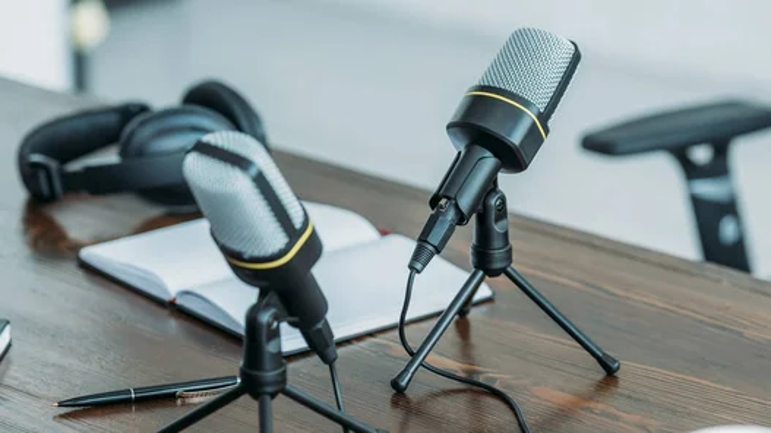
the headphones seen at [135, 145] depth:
139.1 centimetres
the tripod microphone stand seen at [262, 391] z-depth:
96.3 centimetres
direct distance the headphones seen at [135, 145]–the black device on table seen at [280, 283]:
48.2 centimetres
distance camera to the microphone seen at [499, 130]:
103.4 centimetres
